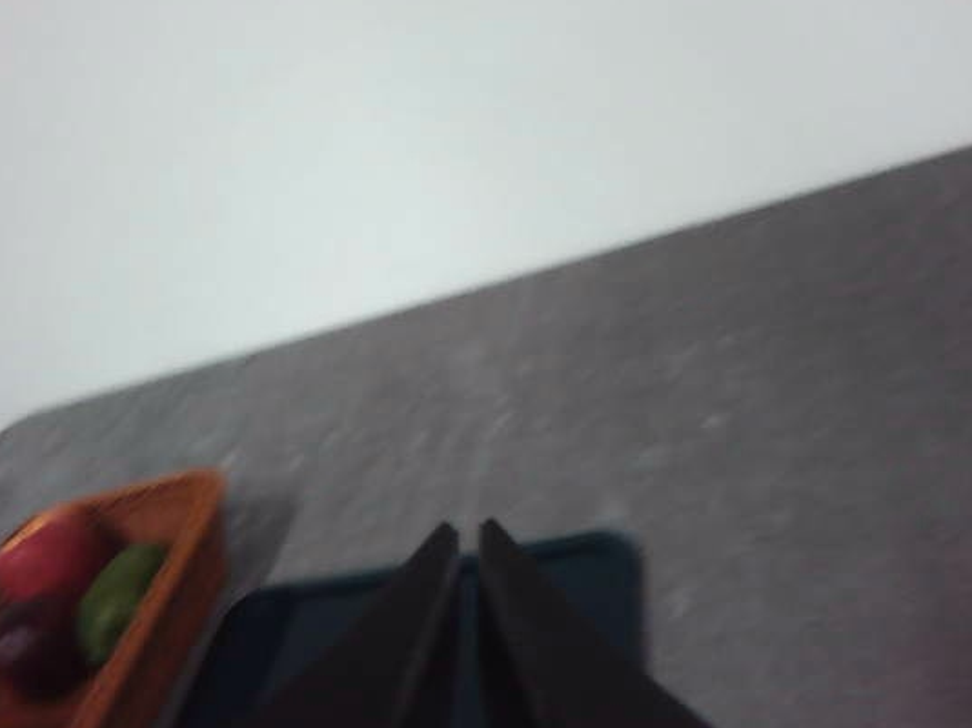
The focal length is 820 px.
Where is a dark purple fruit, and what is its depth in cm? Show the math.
Location: (31, 647)
Edges: (21, 604), (44, 697)
Span in the image = sqrt((44 - 21)**2 + (697 - 604)**2) = 96 px
Actual span ~ 5.9 cm
Distance = focal length * actual span / span in the image = 820 * 5.9 / 96 = 50.4 cm
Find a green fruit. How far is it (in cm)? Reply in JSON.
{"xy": [108, 608], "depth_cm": 49.2}
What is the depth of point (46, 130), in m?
0.809
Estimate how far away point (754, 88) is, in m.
0.661
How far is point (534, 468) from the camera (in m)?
0.532
